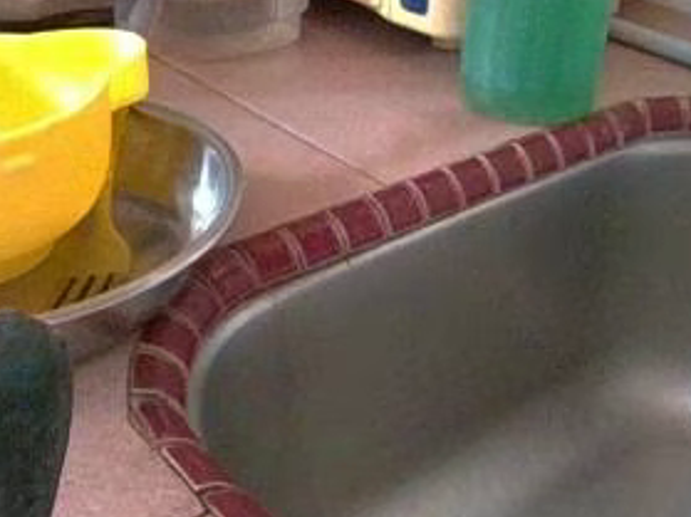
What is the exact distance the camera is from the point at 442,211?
14.81 inches

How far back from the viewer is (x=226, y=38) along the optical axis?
0.48 m

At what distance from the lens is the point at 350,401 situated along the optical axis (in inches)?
14.77

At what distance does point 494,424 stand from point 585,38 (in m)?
0.17

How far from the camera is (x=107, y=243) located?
1.047ft

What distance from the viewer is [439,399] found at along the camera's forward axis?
41.1 cm

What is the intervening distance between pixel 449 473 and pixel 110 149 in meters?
0.21

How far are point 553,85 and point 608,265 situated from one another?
0.287ft

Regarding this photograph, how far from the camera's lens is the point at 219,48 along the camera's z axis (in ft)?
1.58

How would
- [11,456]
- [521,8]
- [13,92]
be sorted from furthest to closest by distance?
1. [521,8]
2. [13,92]
3. [11,456]

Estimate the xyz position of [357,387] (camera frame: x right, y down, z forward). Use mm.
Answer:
(5, 49, 375)

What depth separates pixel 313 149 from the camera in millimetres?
399

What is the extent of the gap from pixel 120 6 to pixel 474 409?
270 millimetres

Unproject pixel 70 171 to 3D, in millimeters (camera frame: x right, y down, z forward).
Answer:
(-80, -25, 287)

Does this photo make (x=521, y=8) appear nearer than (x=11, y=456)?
No

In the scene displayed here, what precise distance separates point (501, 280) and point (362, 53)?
146mm

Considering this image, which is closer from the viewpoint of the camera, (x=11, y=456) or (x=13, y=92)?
(x=11, y=456)

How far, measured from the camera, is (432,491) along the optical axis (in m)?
0.42

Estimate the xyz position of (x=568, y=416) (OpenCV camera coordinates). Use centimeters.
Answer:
(10.4, 7.4, 46.3)

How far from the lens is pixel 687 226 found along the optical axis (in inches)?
17.40

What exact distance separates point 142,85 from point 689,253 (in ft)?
0.84

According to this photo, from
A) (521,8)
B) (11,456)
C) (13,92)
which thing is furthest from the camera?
(521,8)
